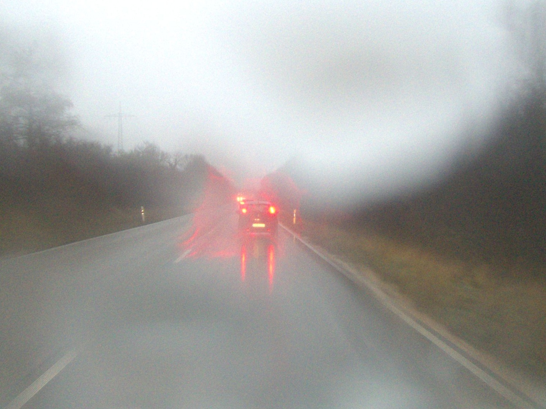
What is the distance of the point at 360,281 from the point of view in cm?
1132

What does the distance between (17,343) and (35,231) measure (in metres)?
19.7

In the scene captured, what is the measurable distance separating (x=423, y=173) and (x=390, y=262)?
10.6 m

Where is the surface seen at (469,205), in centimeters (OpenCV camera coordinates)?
(596, 5, 1832)

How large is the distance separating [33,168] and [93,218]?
8028 mm

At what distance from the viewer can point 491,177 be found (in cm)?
1793

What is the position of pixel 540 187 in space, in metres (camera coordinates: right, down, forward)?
(6.75, -0.42, 15.24)

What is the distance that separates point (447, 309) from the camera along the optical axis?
8.55 metres

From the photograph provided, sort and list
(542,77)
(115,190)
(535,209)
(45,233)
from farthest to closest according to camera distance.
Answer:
1. (115,190)
2. (45,233)
3. (542,77)
4. (535,209)

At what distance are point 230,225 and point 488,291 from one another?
13922 millimetres

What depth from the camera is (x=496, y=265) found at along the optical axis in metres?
16.0

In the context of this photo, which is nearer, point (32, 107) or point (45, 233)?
point (45, 233)

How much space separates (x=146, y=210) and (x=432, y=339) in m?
30.6

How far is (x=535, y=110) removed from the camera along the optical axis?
1651 centimetres

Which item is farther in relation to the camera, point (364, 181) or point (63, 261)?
point (364, 181)

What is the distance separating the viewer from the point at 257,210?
24.0 m

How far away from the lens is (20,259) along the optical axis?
47.8 ft

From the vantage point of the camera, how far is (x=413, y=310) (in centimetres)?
872

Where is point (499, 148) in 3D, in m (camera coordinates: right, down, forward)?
(6.85, -1.61, 18.19)

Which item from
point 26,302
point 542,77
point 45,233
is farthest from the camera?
point 45,233

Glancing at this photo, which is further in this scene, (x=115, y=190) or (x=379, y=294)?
(x=115, y=190)

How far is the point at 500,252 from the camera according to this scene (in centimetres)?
1602

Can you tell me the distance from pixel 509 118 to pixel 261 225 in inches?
388
